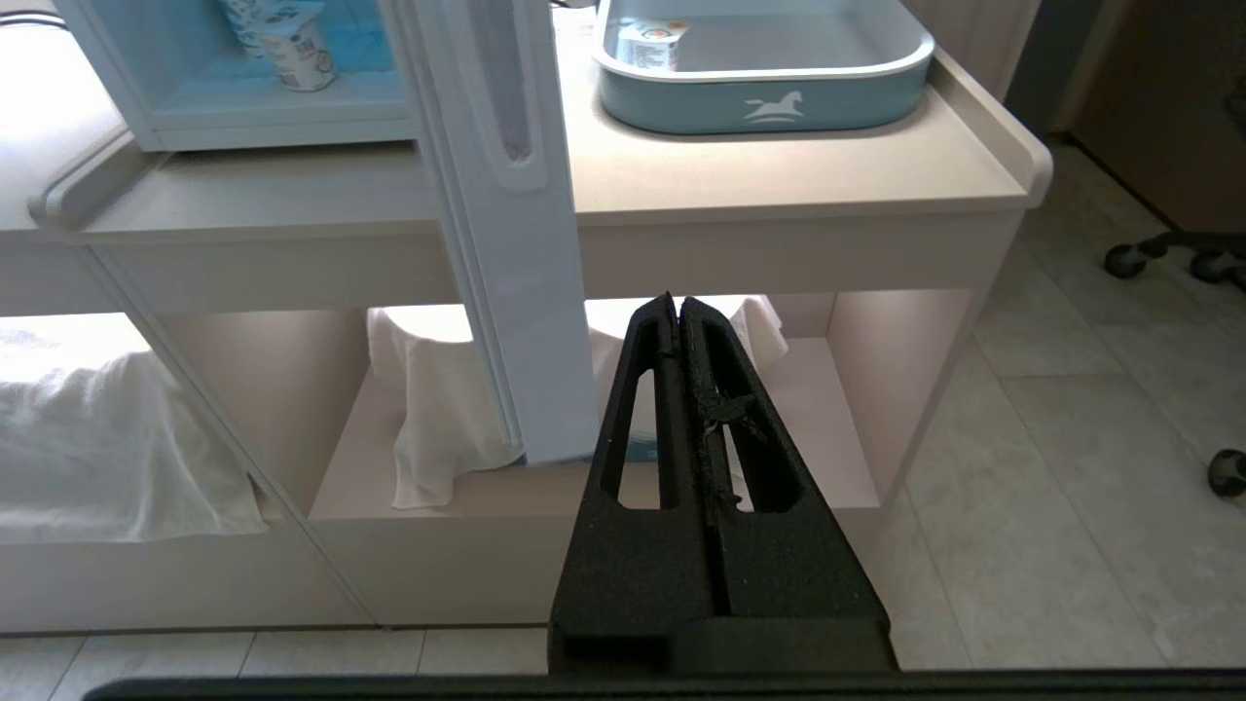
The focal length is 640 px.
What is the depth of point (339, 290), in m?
0.593
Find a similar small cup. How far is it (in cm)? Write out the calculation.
Location: (652, 45)
Opposite edges: (617, 40), (678, 47)
Size in pixels = √((678 − 617)² + (47 − 40)²) = 61 px
Real size ≈ 6.3 cm
Distance = focal length × real size ÷ size in pixels = 640 × 6.3 ÷ 61 = 66.1 cm
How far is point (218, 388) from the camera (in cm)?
73.2
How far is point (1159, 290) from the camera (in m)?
1.671
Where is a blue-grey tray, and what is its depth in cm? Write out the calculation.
Location: (759, 96)
Opposite edges: (599, 67), (929, 67)
Size in pixels = 929 − 599 = 330 px
Real size ≈ 31.6 cm
Distance = focal length × real size ÷ size in pixels = 640 × 31.6 ÷ 330 = 61.3 cm
